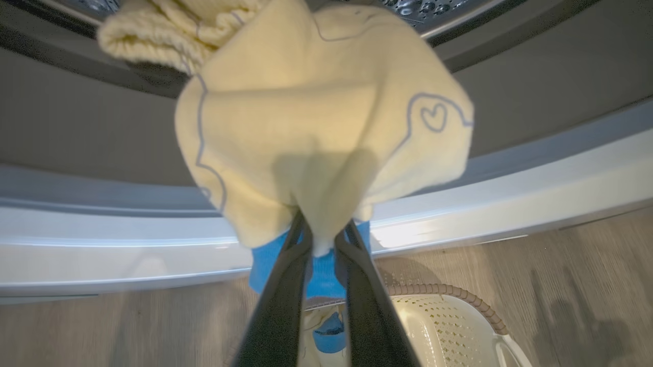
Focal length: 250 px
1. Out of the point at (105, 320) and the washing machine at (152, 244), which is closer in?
the washing machine at (152, 244)
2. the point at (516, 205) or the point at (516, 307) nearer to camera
the point at (516, 205)
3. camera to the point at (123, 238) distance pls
approx. 14.2cm
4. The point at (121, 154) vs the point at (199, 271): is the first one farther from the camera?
no
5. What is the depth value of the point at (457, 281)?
approx. 41.4cm
